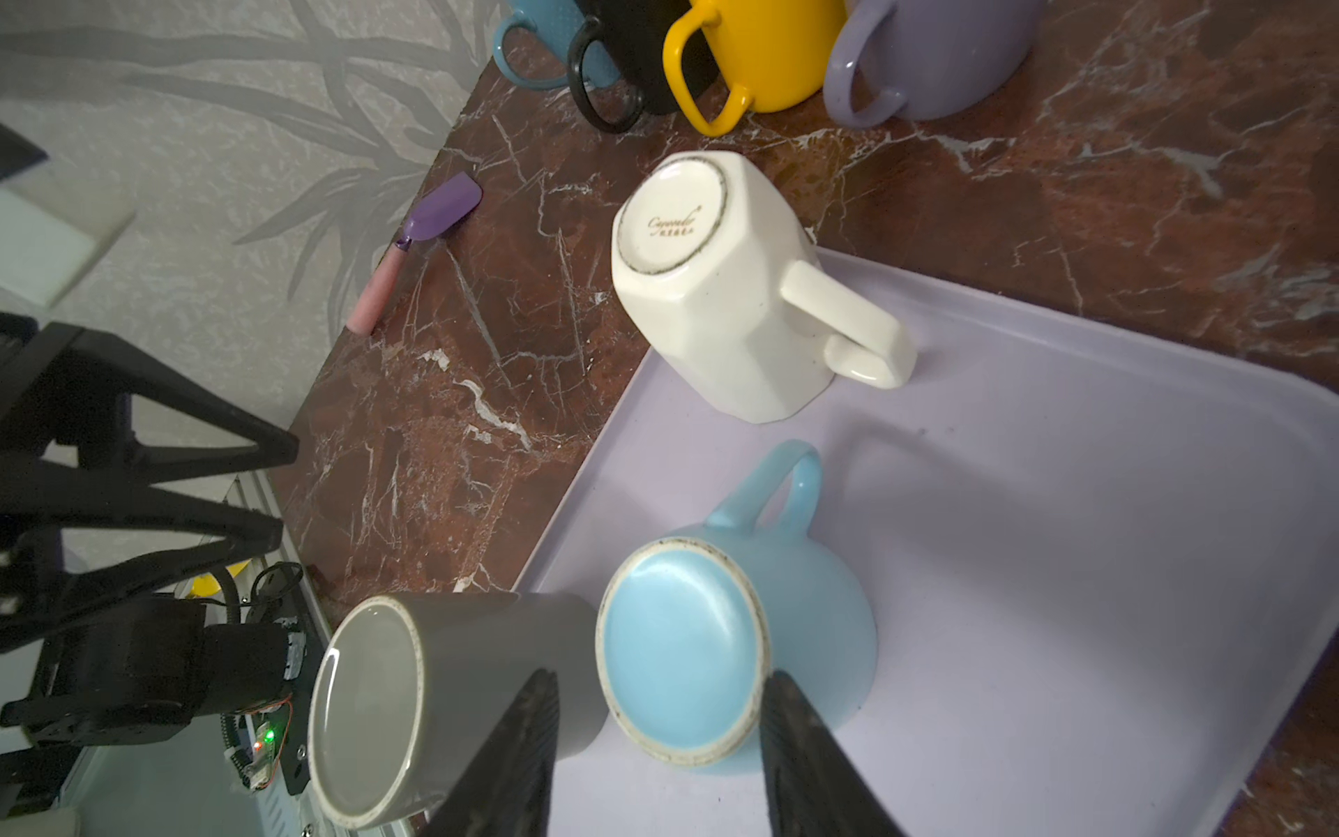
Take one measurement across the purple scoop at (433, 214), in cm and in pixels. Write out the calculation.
Real size ≈ 9.1 cm
Endpoints: (403, 237), (475, 183)
Apparent size = √((475 − 403)² + (237 − 183)²) = 90 px
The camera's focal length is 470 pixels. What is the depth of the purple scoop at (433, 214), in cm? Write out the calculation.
Depth = focal length × real size ÷ apparent size = 470 × 9.1 ÷ 90 = 47.5 cm
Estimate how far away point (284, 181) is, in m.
0.535
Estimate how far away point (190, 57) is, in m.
0.456
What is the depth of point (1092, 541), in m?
0.173
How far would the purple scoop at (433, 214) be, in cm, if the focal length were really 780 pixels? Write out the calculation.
Depth = focal length × real size ÷ apparent size = 780 × 9.1 ÷ 90 = 78.9 cm
